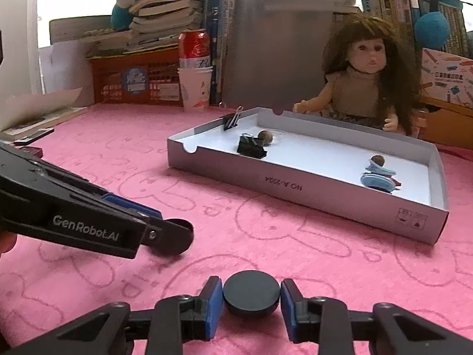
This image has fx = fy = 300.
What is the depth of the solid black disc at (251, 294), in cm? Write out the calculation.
True span ≈ 2.6 cm
Edge pixels: (251, 270), (251, 318)
Apparent span = 318 − 270 = 48 px
Depth = focal length × true span ÷ apparent span = 300 × 2.6 ÷ 48 = 16.2 cm
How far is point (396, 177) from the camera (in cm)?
34.9
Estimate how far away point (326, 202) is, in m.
0.27
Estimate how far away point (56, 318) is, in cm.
15.5
